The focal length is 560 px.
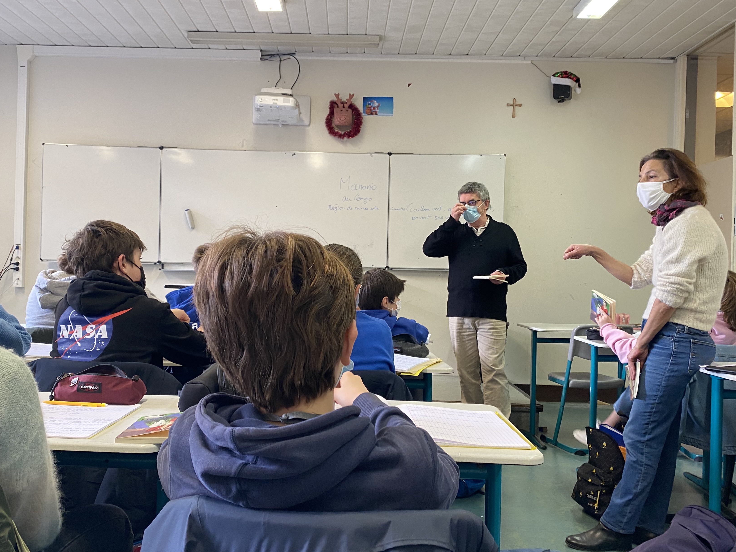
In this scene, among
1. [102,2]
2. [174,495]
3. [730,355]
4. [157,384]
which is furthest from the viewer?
[102,2]

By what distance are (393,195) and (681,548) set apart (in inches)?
123

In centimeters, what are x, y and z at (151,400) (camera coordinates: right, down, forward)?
(-64, 37, 164)

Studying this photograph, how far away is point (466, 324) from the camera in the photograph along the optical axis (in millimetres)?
3792

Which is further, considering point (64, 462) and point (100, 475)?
point (100, 475)

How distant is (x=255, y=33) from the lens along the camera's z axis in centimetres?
410

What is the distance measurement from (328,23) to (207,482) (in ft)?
12.7

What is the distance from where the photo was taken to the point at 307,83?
4502 mm

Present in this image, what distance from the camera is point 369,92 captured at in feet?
14.9

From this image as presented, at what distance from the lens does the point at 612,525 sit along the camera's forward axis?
2196mm

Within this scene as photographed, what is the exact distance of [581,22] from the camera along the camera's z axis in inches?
155

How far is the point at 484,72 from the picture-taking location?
180 inches

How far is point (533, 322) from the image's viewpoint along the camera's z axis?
459cm

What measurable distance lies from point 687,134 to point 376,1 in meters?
2.75

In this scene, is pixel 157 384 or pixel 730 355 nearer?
pixel 157 384

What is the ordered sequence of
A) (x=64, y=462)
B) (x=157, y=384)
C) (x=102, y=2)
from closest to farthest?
(x=64, y=462), (x=157, y=384), (x=102, y=2)

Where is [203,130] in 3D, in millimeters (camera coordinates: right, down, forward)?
(-1339, -1182, 4498)

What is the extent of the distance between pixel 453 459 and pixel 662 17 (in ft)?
12.8

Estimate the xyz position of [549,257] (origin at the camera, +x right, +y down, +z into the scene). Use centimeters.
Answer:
(146, -15, 465)

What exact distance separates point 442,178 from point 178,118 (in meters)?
2.19

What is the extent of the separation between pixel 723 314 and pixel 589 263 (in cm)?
184

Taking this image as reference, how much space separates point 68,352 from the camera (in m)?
1.83

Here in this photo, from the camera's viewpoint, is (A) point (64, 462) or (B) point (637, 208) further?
(B) point (637, 208)
